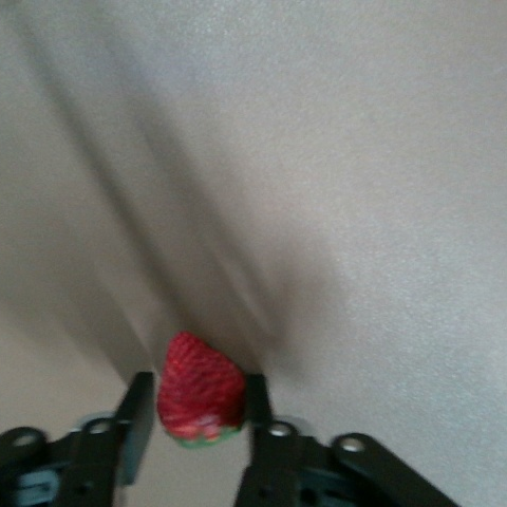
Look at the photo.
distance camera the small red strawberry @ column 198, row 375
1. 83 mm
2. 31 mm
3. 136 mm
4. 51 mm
3
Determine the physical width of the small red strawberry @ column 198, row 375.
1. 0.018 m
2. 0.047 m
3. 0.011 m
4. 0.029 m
4
